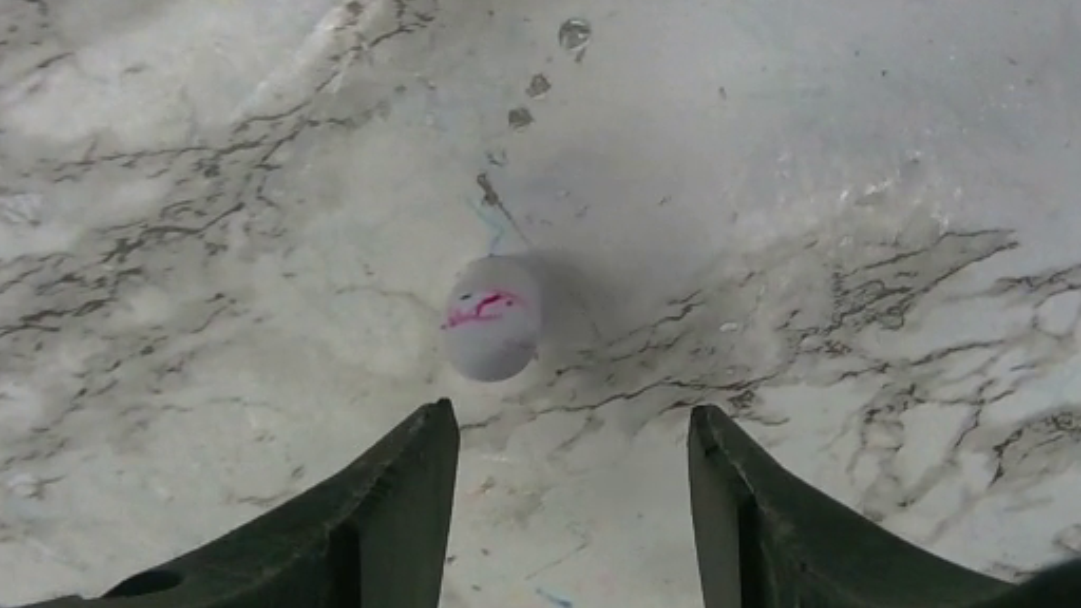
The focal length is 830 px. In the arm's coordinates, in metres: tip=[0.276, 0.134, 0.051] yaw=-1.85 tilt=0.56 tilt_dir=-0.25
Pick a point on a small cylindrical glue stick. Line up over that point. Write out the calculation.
Small cylindrical glue stick: pixel (495, 317)
Going straight down, the gripper lands at: (579, 355)
Gap right in the image ≈ -0.015 m
Gap up in the image ≈ 0.016 m
Image right, in the arm's axes = (cos(yaw), sin(yaw)) = (cos(-1.85), sin(-1.85)) = (-0.276, -0.961)
Image up, in the arm's axes = (-sin(yaw), cos(yaw)) = (0.961, -0.276)
Move = gap right × image right + gap up × image up = -0.015 × (-0.276, -0.961) + 0.016 × (0.961, -0.276) = (0.020, 0.010) m
New position = tip + move = (0.276, 0.134) + (0.020, 0.010) = (0.296, 0.144) m
Distance to move = √(0.020² + 0.010²) = 0.022 m
Already lined up (within 0.02 m)? 0.022 ≥ 0.02, so no
